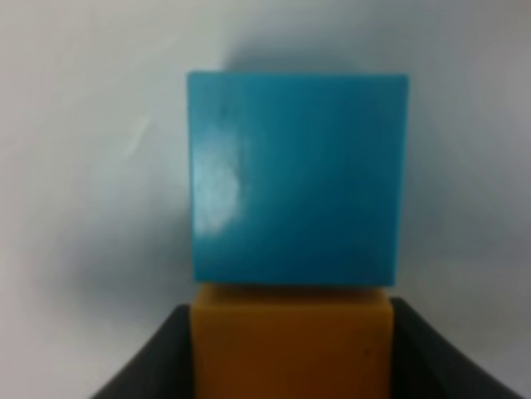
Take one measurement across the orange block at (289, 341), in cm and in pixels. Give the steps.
Physical span ≈ 4.1 cm
Edge pixels: (192, 341), (391, 341)
Apparent span = 391 − 192 = 199 px
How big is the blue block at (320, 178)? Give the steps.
Physical span ≈ 4.1 cm
Edge pixels: (191, 177), (402, 180)
Apparent span = √((402 − 191)² + (180 − 177)²) = 211 px
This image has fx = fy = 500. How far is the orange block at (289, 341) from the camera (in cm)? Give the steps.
Distance = focal length × physical span / apparent span = 500 × 4.1 / 199 = 10.3 cm
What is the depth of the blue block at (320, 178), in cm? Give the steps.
Distance = focal length × physical span / apparent span = 500 × 4.1 / 211 = 9.7 cm
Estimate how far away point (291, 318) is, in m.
0.103
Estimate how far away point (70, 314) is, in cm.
14.6
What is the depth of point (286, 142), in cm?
9.7
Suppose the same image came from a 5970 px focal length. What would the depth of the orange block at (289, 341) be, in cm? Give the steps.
Distance = focal length × physical span / apparent span = 5970 × 4.1 / 199 = 123.0 cm
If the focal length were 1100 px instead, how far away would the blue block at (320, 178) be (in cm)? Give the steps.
Distance = focal length × physical span / apparent span = 1100 × 4.1 / 211 = 21.4 cm
